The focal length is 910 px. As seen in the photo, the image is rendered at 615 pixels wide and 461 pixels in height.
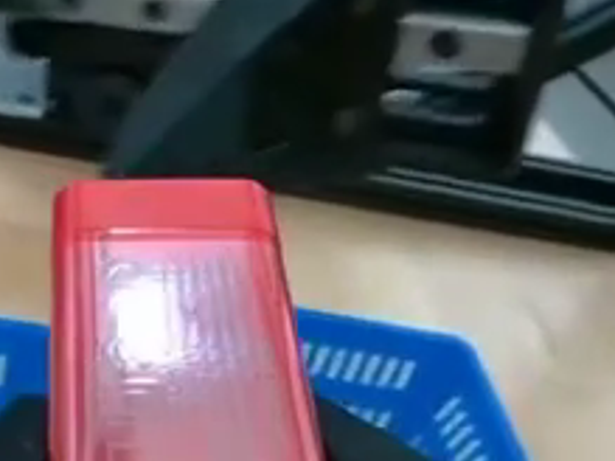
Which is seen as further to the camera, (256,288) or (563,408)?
(563,408)

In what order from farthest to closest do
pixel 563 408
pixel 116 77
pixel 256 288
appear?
pixel 563 408, pixel 116 77, pixel 256 288

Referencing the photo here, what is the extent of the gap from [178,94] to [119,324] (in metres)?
0.065

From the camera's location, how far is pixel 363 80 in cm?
18.6

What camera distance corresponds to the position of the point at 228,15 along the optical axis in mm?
162

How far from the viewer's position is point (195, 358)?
92 millimetres

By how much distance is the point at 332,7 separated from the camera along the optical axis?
0.571 feet

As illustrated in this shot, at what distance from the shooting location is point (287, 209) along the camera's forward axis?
1.680 ft

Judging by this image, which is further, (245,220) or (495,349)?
(495,349)

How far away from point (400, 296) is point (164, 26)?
299mm

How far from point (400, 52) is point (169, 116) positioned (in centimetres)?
6.4

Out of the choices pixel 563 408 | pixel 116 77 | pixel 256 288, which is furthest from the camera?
pixel 563 408

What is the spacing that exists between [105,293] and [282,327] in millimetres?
19

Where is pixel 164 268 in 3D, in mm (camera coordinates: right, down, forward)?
(-16, 4, 100)

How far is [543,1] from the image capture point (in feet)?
0.627

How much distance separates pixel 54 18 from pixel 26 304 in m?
0.199

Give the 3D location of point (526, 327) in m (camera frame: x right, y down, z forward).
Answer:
(0.106, 0.050, 0.500)

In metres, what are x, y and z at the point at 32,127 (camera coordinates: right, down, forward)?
(-0.144, -0.055, 0.464)

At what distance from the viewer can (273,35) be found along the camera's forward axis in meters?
0.161

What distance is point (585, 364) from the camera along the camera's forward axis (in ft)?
1.614

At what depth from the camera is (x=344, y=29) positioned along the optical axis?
0.586 ft

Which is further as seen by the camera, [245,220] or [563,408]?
[563,408]
